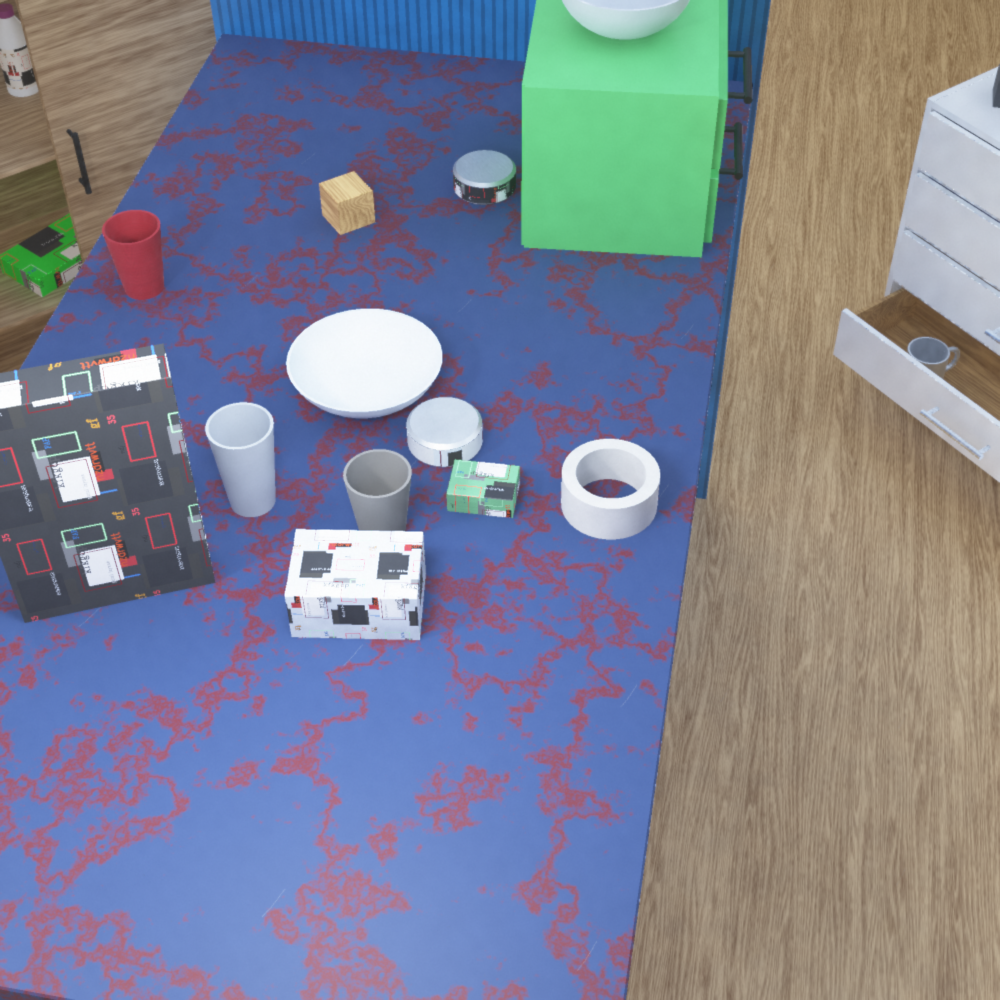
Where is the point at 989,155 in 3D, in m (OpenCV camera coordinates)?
(0.828, -0.583, 2.604)

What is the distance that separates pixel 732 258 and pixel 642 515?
0.984 m

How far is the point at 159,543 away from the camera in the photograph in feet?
5.068

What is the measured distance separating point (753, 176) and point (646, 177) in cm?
181.9

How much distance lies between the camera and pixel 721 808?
244.5 cm

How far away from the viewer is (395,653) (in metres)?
1.543

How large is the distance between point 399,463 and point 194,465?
26.2cm

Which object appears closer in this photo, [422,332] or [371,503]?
[371,503]

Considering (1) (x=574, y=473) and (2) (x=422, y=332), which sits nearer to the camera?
(1) (x=574, y=473)

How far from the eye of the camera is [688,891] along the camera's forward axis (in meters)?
2.345

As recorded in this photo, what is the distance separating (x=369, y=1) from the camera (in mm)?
2290

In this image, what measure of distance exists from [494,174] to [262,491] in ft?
2.089

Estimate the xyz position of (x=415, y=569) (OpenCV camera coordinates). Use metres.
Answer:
(-0.084, 0.069, 1.532)

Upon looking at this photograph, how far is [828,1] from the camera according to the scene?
4.197m

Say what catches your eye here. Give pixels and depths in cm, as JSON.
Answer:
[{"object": "block", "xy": [347, 202], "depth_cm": 199.1}, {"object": "bowl", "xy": [364, 362], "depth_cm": 184.0}]

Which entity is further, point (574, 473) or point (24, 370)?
point (574, 473)

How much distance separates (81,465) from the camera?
1444 millimetres

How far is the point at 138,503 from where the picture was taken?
1.498m
